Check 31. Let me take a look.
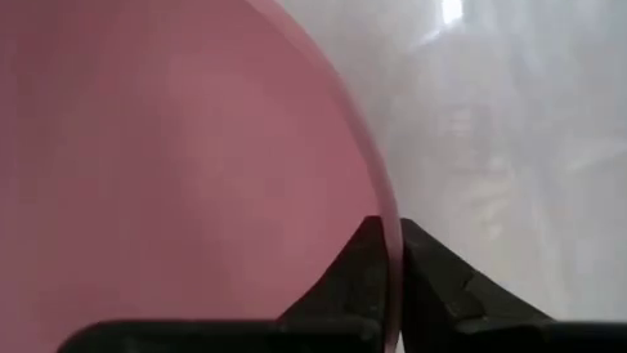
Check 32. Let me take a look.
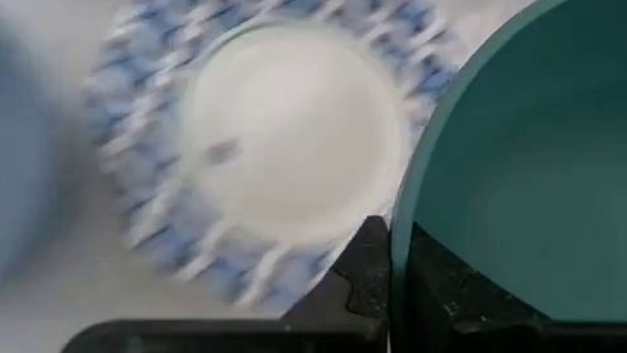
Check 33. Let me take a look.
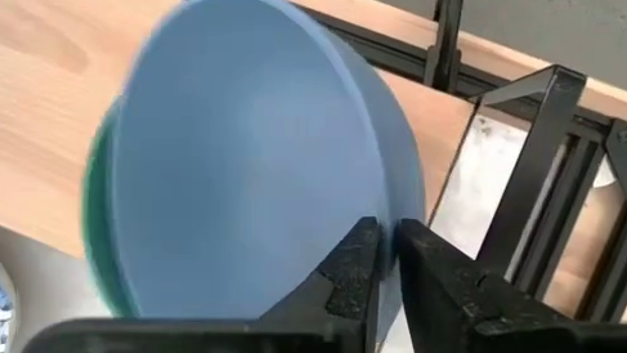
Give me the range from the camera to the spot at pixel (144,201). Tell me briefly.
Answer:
Roughly 7.5 in from the viewpoint.
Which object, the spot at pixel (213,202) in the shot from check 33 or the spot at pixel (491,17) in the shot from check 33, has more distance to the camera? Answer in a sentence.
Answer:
The farther one is the spot at pixel (491,17) in the shot from check 33.
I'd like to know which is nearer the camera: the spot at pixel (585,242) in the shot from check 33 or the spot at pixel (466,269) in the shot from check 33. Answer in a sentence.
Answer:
The spot at pixel (466,269) in the shot from check 33 is closer.
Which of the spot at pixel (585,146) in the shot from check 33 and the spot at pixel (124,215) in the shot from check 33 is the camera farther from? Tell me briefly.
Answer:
the spot at pixel (585,146) in the shot from check 33
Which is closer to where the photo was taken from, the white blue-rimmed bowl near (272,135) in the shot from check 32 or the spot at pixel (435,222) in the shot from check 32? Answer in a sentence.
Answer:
The spot at pixel (435,222) in the shot from check 32 is in front.
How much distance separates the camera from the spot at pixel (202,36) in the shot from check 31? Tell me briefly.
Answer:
Looks like 4.6 in.
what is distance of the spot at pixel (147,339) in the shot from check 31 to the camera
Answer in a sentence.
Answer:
The camera is 1.4 in from the spot at pixel (147,339) in the shot from check 31.
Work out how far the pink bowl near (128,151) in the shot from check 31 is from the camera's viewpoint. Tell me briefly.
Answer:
Around 5.4 in.
